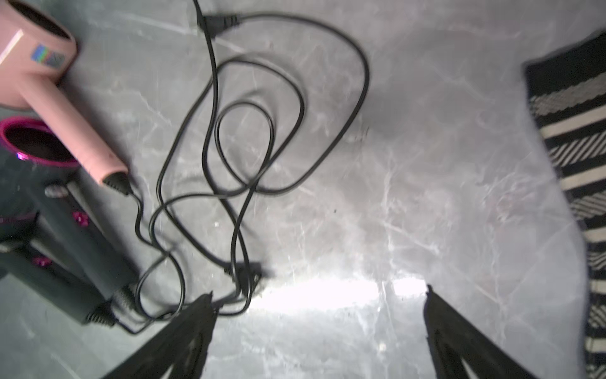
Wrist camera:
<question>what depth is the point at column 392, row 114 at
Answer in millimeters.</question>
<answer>Estimated at 226 millimeters.</answer>
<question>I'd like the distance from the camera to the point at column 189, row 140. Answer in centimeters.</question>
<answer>That's 28 centimeters.</answer>
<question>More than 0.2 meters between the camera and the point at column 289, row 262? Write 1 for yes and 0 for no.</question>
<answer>1</answer>
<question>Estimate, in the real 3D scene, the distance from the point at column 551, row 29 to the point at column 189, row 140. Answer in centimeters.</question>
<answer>~40 centimeters</answer>
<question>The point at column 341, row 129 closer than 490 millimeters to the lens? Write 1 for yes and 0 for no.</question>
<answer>1</answer>
